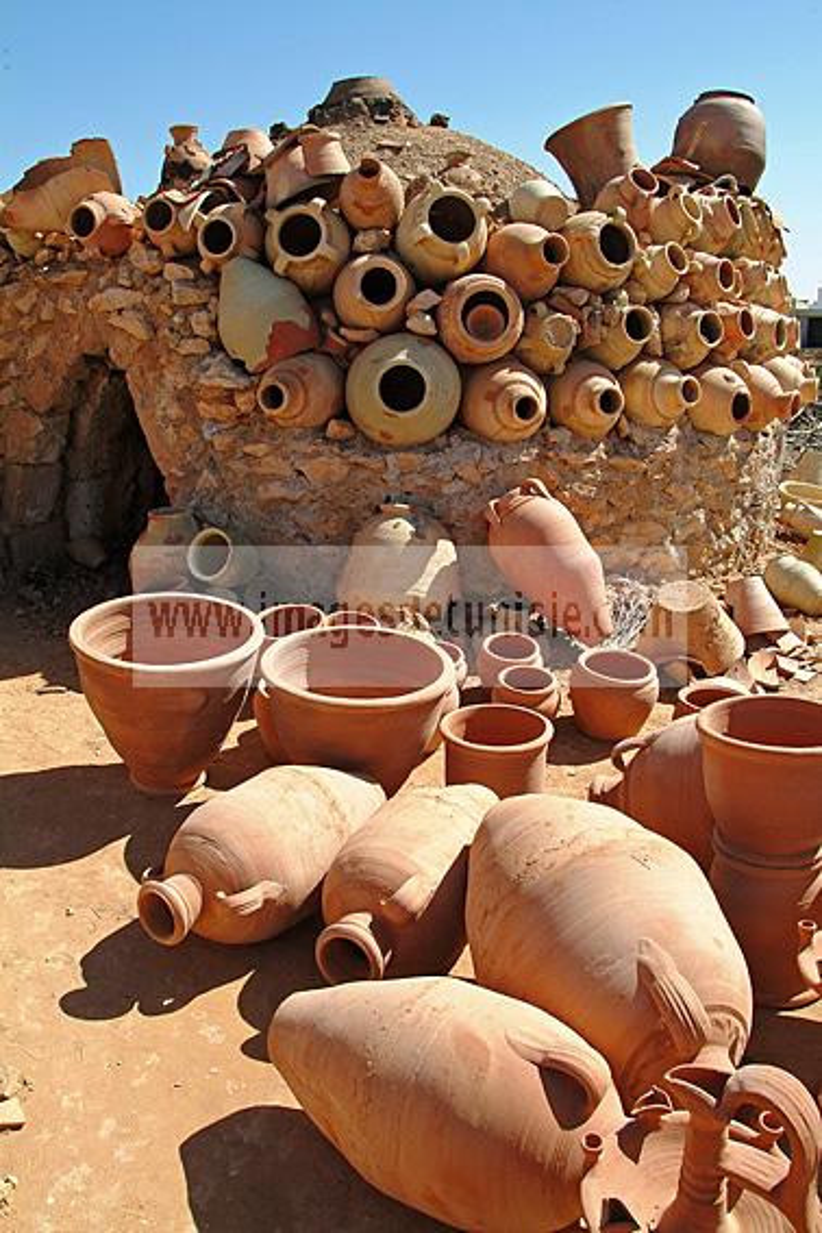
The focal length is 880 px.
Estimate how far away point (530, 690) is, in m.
4.57
